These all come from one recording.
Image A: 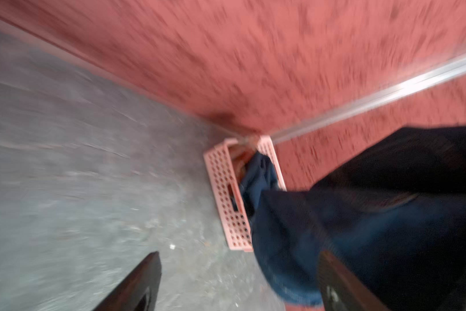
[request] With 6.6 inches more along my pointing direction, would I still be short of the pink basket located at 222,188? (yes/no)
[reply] yes
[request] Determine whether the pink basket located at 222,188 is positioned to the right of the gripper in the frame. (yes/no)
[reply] no
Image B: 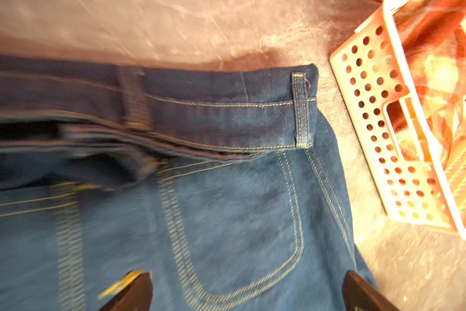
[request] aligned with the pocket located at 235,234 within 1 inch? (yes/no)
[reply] no
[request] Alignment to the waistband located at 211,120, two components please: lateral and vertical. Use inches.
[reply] left 1.1 inches / up 1.9 inches
